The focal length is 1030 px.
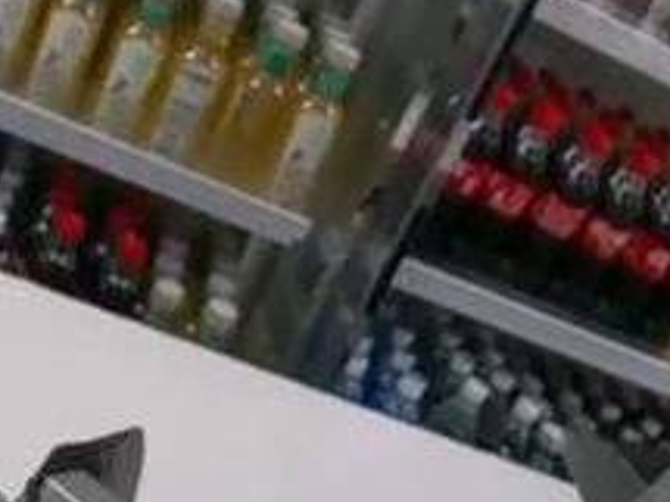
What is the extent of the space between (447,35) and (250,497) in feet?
2.091

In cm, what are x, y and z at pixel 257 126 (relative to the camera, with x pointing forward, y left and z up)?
(117.0, 9.0, 14.3)

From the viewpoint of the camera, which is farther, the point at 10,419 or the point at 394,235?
the point at 394,235

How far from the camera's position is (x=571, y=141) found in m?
1.265

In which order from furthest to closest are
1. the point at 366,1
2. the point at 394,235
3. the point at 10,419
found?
the point at 366,1, the point at 394,235, the point at 10,419

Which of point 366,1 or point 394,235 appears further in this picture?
point 366,1

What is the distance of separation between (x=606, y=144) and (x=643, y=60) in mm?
109

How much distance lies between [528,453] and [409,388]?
0.645 feet

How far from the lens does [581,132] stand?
4.203 ft

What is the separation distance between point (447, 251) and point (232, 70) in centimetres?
34.8

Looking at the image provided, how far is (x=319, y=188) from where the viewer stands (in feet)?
3.936

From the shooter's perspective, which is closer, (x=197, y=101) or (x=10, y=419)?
(x=10, y=419)

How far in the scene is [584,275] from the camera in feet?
4.287

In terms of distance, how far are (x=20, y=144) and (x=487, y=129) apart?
594 millimetres

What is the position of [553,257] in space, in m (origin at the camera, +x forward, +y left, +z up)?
(1.291, -0.270, -0.006)

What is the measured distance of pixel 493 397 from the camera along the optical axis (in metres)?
1.389

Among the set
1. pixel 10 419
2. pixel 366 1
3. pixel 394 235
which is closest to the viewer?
pixel 10 419

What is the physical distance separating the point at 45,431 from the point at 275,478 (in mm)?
131

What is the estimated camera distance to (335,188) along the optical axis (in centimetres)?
117.3

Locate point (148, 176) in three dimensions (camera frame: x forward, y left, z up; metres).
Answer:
(1.141, 0.210, 0.084)

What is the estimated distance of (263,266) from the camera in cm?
141.4

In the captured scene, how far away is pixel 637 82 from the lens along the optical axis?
1529 millimetres

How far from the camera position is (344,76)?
45.65 inches
